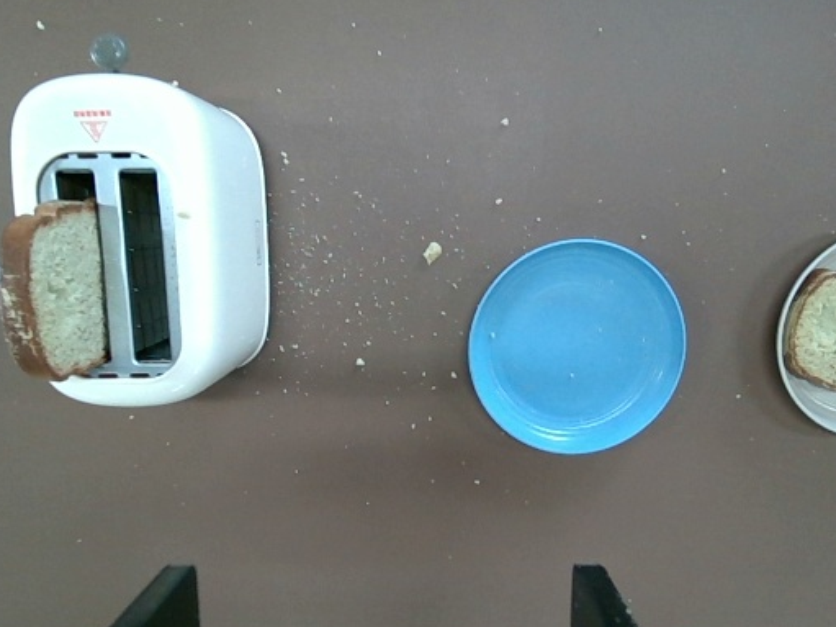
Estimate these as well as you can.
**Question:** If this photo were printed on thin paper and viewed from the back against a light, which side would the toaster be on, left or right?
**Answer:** Right.

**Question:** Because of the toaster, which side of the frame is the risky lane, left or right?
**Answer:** Left.

